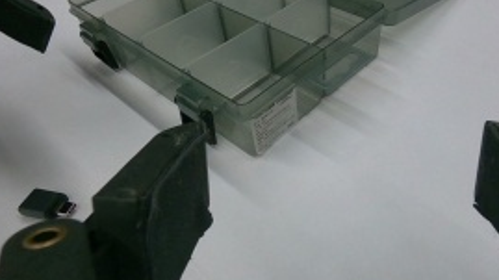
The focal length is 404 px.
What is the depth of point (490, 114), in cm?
24.6
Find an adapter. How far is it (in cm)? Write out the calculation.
Pixel: (45, 203)
Edge pixels: (21, 203), (75, 203)
Size in the image = 75 − 21 = 54 px
Physical size ≈ 2.7 cm
Depth = focal length × physical size / size in the image = 404 × 2.7 / 54 = 20.2 cm
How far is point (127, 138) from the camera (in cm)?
24.7
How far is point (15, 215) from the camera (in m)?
0.21
